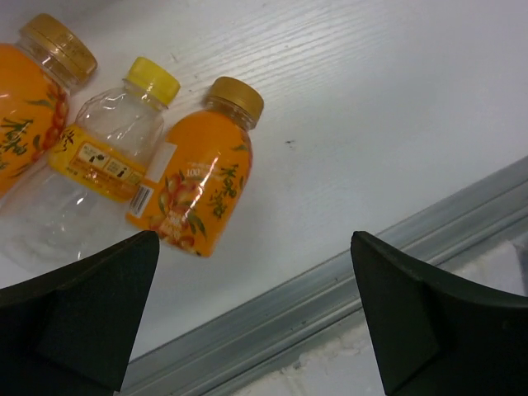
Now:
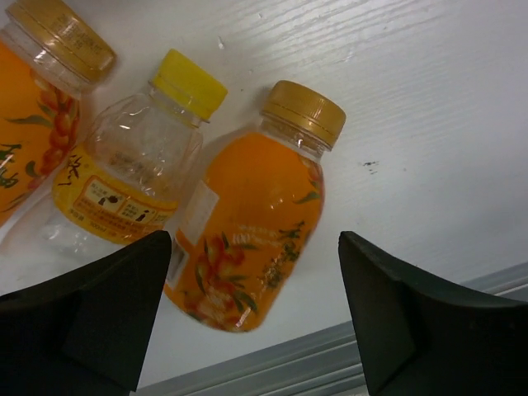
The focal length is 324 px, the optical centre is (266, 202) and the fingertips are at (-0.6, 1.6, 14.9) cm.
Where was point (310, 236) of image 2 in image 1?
[245, 183]
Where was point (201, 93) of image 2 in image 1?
[162, 84]
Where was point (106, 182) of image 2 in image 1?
[94, 145]
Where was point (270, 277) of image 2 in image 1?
[214, 206]
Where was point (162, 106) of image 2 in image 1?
[134, 94]
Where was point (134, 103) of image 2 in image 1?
[113, 92]
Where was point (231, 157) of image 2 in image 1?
[186, 125]
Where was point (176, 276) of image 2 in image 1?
[143, 207]
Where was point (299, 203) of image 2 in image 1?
[234, 150]
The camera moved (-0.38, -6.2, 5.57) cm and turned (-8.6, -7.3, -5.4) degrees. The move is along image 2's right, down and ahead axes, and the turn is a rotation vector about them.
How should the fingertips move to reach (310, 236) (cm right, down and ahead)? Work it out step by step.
Same point in image 1: (245, 183)
Lens distortion: small
With the camera's turn undone = (245, 183) rotated by (8.6, 7.3, 5.4) degrees = (291, 133)
Shift in y = 133 - 236 = -103 px
Pixels from centre = 133 - 202 = -69 px
Depth = (focal length * move down - pixels from centre * move ahead) / shift = (324 * (-6.2) - (-69) * 5.57) / (-103) = (-2008.8 - (-384.33)) / (-103) = -1624.47 / (-103) = 15.8 cm
Right of the camera = (x - centre x) * depth / focal length = (310 - 266) * 15.8 / 324 = 2.1 cm
Down from the camera = (y - centre y) * depth / focal length = (236 - 202) * 15.8 / 324 = 1.7 cm
From the fingertips = (right, down, depth) - fingertips = (2.1, 1.7, 15.8) - (-0.6, 1.6, 14.9) = (2.7, 0.1, 0.9) cm
Between the fingers? maybe
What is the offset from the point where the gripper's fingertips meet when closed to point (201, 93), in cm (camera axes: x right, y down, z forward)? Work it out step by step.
Same point in image 1: (162, 84)
Lens distortion: small
With the camera's turn undone = (162, 84) rotated by (8.6, 7.3, 5.4) degrees = (215, 22)
Shift in y = 22 - 93 = -71 px
Pixels from centre = 22 - 202 = -180 px
Depth = (focal length * move down - pixels from centre * move ahead) / shift = (324 * (-6.2) - (-180) * 5.57) / (-71) = (-2008.8 - (-1002.6)) / (-71) = -1006.2 / (-71) = 14.2 cm
Right of the camera = (x - centre x) * depth / focal length = (201 - 266) * 14.2 / 324 = -2.8 cm
Down from the camera = (y - centre y) * depth / focal length = (93 - 202) * 14.2 / 324 = -4.8 cm
From the fingertips = (right, down, depth) - fingertips = (-2.8, -4.8, 14.2) - (-0.6, 1.6, 14.9) = (-2.2, -6.4, -0.7) cm
Between the fingers? no
